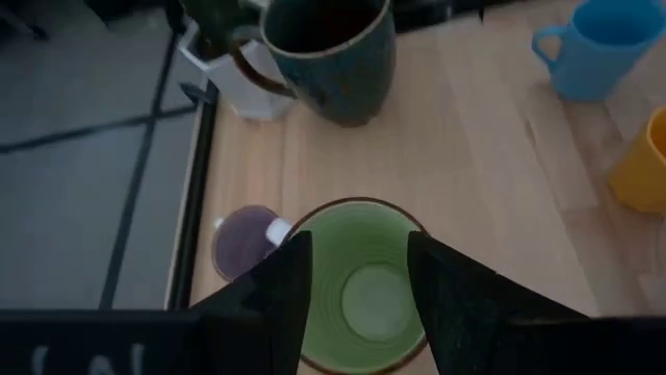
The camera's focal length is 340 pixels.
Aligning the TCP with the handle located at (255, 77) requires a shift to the left.
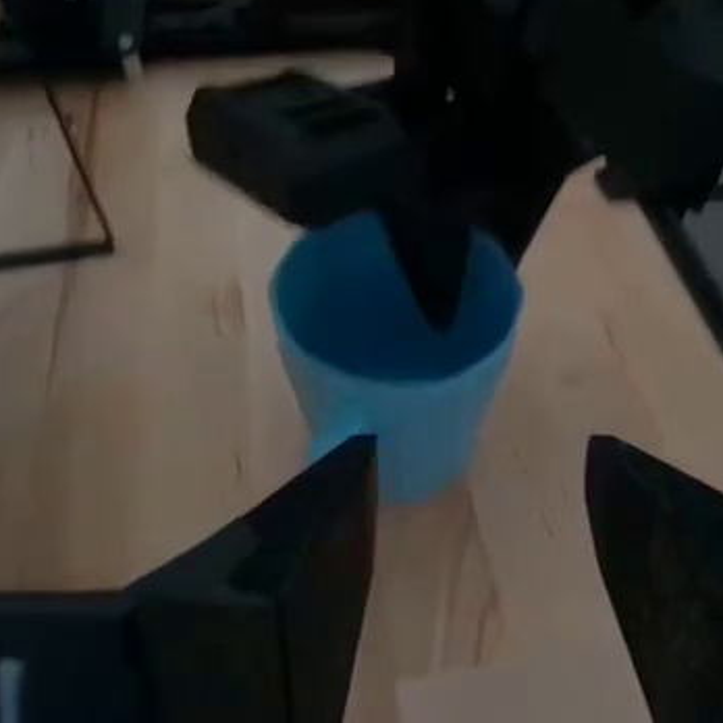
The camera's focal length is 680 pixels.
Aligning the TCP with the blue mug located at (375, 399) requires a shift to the left.
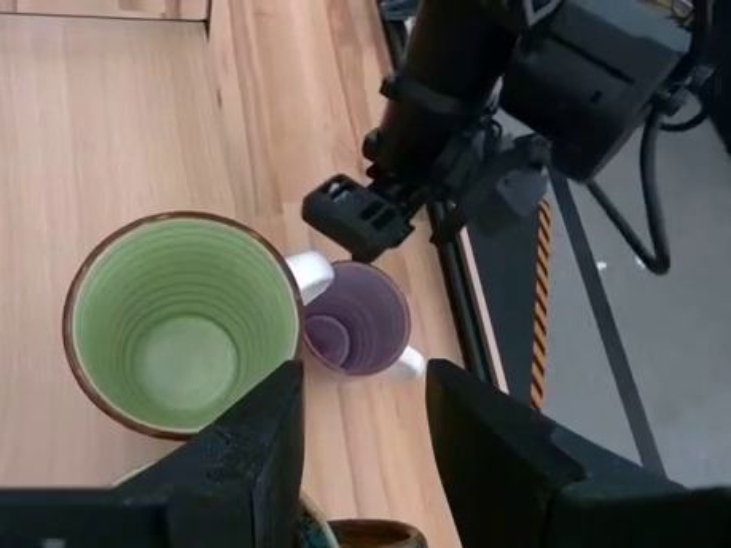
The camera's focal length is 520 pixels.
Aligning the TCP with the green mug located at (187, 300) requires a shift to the left.
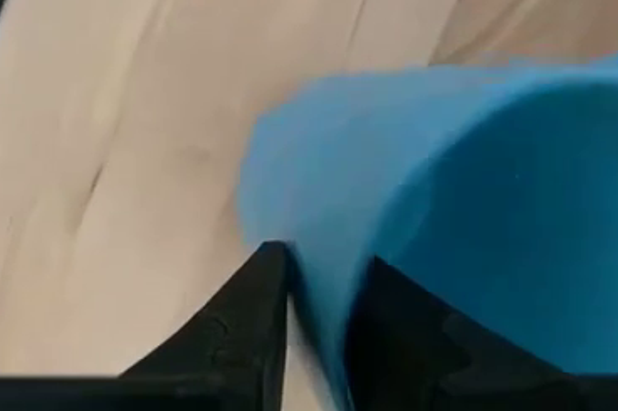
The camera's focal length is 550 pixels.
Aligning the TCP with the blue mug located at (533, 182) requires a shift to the right.
